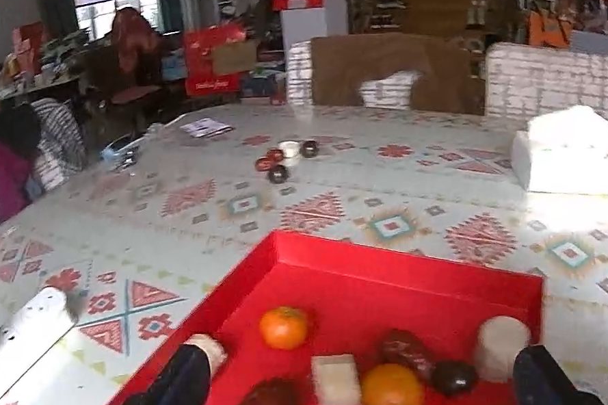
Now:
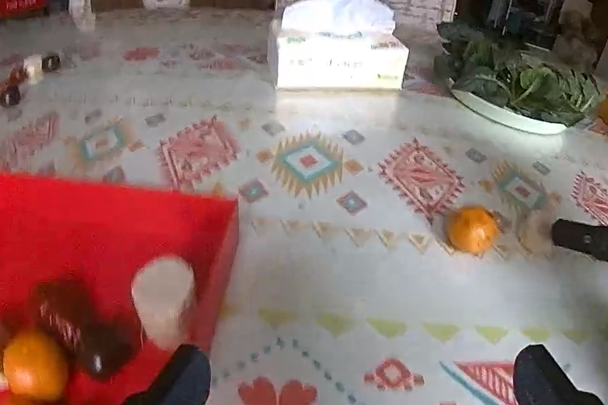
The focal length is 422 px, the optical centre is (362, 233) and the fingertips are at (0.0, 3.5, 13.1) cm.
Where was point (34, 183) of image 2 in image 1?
[356, 250]
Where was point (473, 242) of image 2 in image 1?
out of view
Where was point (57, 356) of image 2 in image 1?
[418, 384]
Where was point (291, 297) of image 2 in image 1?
[581, 353]
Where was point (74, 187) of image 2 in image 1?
[399, 258]
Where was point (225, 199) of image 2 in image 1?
[538, 277]
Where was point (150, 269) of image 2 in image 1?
[497, 323]
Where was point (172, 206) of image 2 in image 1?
[491, 280]
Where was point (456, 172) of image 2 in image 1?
out of view
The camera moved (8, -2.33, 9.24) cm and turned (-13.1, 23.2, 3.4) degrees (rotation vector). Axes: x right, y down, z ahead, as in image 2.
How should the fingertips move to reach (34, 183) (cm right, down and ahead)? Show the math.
In image 1: (356, 250)
Lens distortion: too large to triangulate
Depth by eye: about 21.5 cm
Right of the camera: about -21.7 cm
Down from the camera: about -3.3 cm
Offset = (right, down, depth) - fingertips = (-21.7, -3.3, 21.5) - (0.0, 3.5, 13.1) = (-21.7, -6.8, 8.4) cm
Between the fingers? no
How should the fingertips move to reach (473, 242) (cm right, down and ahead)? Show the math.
In image 1: out of view, so can't triangulate
Depth by eye: about 26.5 cm
Right of the camera = (x - centre x) * depth / focal length = (473 - 362) * 26.5 / 422 = 7.0 cm
Down from the camera = (y - centre y) * depth / focal length = (242 - 233) * 26.5 / 422 = 0.6 cm
Offset = (right, down, depth) - fingertips = (7.0, 0.6, 26.5) - (0.0, 3.5, 13.1) = (7.0, -2.9, 13.4) cm
Between the fingers? no
